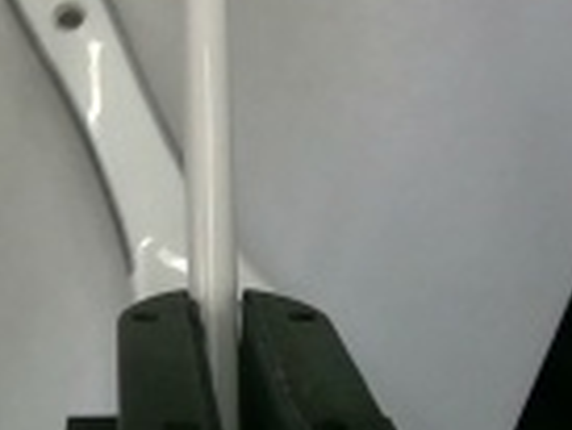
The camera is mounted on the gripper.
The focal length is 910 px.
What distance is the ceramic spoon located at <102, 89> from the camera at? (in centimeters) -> 16.5
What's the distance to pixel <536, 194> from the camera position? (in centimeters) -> 19.2
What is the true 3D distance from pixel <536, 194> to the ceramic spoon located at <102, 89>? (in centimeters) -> 8.9
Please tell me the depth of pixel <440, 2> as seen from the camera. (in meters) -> 0.196
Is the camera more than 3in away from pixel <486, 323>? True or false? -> True
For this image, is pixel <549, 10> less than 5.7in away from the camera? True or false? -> False
